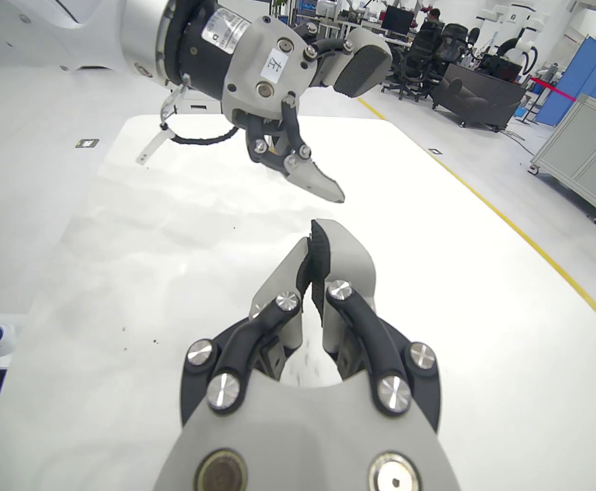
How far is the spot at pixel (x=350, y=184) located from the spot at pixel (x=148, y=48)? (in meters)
Just about 0.304 m.
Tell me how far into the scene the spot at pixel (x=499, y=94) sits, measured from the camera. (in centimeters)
It's 277.6 cm away.
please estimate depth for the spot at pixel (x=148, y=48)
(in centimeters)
Somewhere near 12.7 cm.
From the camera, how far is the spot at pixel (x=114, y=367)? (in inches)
About 6.6 in from the camera.
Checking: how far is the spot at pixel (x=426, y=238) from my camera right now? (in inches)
The depth is 12.1 in.
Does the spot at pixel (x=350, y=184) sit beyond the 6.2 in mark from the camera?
yes
